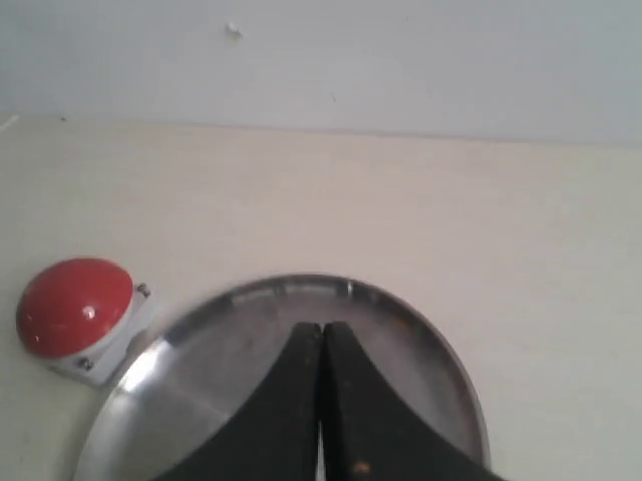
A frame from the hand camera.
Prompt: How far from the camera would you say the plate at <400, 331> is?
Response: The plate at <400, 331> sits about 34.4 centimeters away.

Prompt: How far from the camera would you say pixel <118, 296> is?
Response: Pixel <118, 296> sits about 39.5 centimeters away.

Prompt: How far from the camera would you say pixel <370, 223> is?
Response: Pixel <370, 223> sits about 43.6 centimeters away.

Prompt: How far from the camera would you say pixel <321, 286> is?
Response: Pixel <321, 286> sits about 39.9 centimeters away.

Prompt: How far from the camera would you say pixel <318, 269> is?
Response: Pixel <318, 269> sits about 41.6 centimeters away.

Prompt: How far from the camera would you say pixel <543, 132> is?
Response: Pixel <543, 132> sits about 42.8 centimeters away.

